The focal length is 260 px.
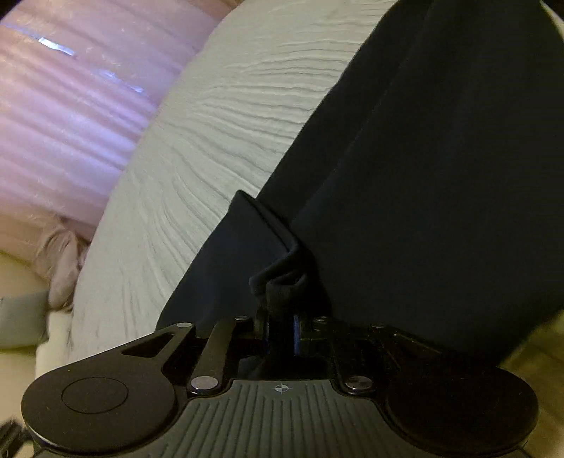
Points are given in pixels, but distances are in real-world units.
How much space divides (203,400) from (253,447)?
1.9 cm

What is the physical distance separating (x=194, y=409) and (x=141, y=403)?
0.043 ft

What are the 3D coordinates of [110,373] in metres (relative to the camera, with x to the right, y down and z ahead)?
(-0.048, 0.036, 0.055)

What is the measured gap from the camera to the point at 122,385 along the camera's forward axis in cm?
5.2

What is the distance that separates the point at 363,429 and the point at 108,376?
0.217 feet

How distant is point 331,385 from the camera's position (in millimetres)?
60

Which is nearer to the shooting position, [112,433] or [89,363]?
[112,433]

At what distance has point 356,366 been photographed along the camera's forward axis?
6.7cm

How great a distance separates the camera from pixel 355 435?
1.67 inches

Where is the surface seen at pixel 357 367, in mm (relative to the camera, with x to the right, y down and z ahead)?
(21, 35, 66)

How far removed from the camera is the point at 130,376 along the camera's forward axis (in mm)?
57

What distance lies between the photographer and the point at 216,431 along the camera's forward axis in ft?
0.143

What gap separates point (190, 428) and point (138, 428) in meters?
0.012

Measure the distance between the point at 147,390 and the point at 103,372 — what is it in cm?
1.6

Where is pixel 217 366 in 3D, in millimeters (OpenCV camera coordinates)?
(-18, 35, 68)

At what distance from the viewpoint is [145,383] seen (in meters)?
0.055

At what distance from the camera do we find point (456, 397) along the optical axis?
0.045 m

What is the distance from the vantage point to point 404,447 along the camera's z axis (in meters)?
0.037
